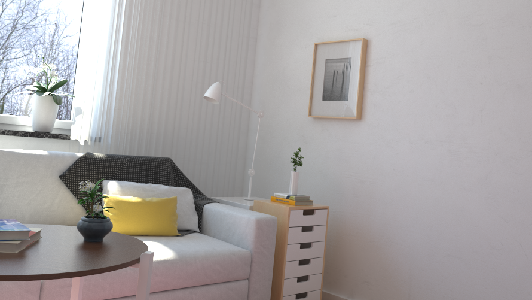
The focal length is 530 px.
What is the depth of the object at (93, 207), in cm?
148.6
